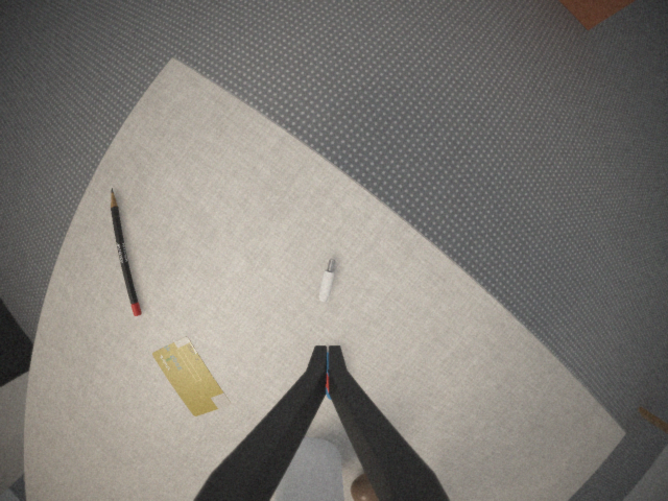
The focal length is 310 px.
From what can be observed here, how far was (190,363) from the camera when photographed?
0.901 ft

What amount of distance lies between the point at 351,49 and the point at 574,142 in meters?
1.114

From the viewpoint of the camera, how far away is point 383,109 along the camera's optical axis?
1.044 meters

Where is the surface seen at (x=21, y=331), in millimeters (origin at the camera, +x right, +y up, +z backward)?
(-1796, -465, -1053)

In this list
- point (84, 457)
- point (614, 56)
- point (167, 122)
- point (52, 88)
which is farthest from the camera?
point (614, 56)

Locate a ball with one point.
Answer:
[362, 490]

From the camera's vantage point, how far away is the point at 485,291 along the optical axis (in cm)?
27.9

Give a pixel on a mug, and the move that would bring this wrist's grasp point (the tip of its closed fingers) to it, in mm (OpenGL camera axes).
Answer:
(313, 474), offset (-16, -163, -106)

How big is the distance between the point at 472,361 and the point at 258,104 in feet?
3.536

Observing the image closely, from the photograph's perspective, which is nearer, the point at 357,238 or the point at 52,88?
the point at 357,238

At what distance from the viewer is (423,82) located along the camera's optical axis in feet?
3.401

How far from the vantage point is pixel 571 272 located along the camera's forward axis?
114.1 centimetres

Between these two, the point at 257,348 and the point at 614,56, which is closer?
the point at 257,348

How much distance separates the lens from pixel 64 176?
101.0 cm

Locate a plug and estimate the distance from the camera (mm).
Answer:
(327, 281), 261 mm

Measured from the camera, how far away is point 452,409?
292 mm

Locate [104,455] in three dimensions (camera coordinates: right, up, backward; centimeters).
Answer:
(-33.7, -30.1, -28.7)

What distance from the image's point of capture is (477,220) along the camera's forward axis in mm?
1098

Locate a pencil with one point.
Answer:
(123,256)

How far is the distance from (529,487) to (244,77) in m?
1.421

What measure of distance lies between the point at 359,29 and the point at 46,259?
5.872ft

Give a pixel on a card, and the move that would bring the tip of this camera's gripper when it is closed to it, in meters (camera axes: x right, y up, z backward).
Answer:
[190,377], offset (-0.147, -0.086, -0.150)
